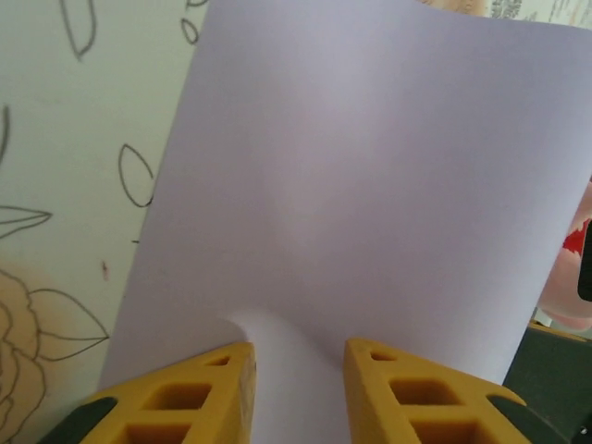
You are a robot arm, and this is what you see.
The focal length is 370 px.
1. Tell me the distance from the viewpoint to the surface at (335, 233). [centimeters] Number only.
8.9
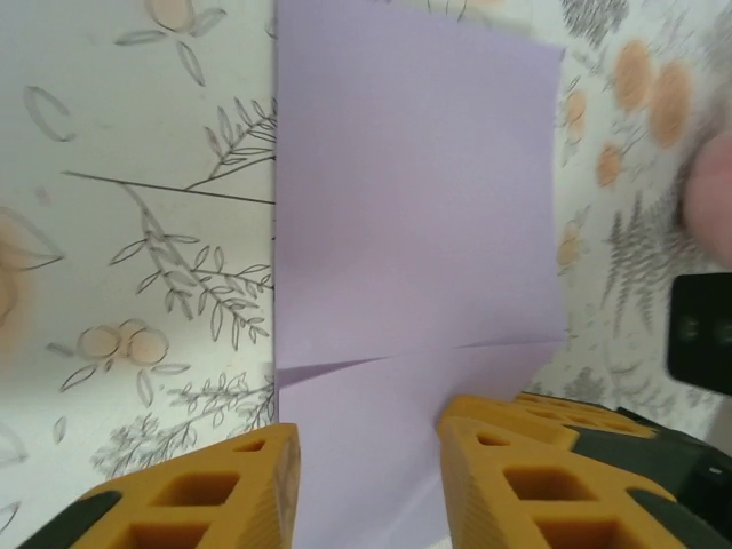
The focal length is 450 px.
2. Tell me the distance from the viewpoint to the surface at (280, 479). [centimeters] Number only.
7.8
